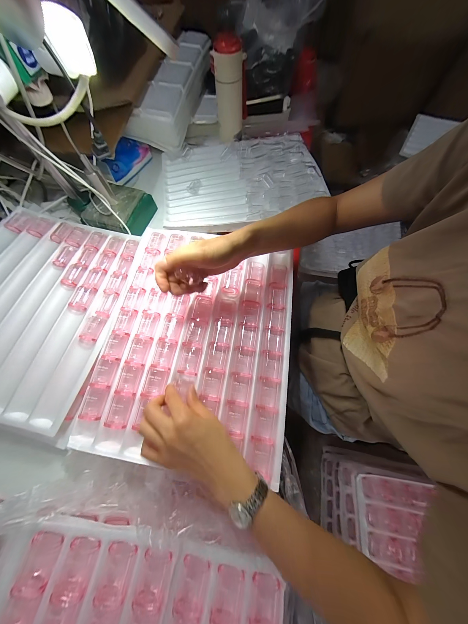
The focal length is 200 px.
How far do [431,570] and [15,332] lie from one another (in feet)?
2.208

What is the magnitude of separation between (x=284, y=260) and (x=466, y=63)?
136.2 centimetres

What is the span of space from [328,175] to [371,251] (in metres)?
0.706

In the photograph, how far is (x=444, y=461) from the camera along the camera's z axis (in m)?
0.181

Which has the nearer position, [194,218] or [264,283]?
[264,283]

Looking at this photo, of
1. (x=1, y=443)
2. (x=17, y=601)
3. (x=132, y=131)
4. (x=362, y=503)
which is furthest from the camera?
(x=132, y=131)

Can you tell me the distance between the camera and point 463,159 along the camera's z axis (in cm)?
19.2

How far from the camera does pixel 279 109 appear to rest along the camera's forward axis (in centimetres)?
59.2

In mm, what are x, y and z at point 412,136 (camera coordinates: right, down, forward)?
(717, -706, 816)

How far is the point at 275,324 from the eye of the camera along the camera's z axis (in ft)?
1.103

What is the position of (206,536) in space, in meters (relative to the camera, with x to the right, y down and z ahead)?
(-0.033, 0.267, 0.241)

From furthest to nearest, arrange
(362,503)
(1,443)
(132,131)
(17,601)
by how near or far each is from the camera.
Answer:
(132,131) > (362,503) > (1,443) > (17,601)

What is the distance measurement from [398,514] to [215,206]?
2.449 feet

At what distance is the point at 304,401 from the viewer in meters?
0.428

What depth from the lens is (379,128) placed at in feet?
3.718

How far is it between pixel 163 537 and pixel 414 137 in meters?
1.375

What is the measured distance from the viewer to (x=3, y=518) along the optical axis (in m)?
0.213

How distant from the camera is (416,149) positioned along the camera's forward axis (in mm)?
797

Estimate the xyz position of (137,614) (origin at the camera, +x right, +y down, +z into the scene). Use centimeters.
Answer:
(-10.3, 32.5, 21.8)

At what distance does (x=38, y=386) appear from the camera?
35.6 cm

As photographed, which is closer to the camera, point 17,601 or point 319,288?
point 17,601

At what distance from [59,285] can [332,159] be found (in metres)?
1.393

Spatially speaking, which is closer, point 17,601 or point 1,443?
point 17,601
